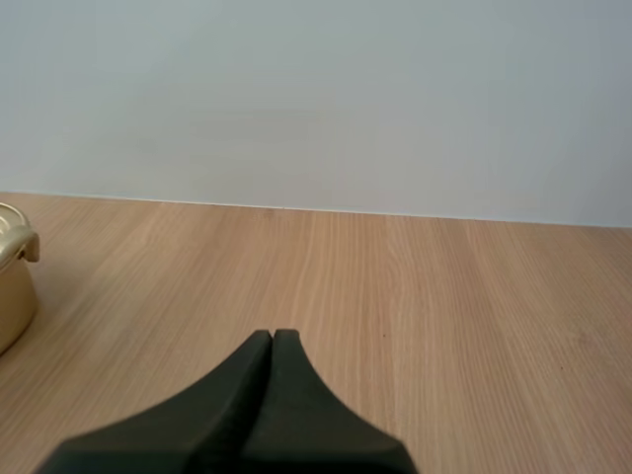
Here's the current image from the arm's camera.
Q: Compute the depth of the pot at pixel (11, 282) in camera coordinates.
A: Roughly 25.2 centimeters
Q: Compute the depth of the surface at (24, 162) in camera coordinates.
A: Roughly 45.3 centimeters
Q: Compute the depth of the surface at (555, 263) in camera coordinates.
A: Roughly 36.1 centimeters
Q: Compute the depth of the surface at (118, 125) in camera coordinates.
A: Roughly 41.1 centimeters
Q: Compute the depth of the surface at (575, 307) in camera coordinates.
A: Roughly 31.2 centimeters
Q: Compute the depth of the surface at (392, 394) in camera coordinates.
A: Roughly 24.7 centimeters
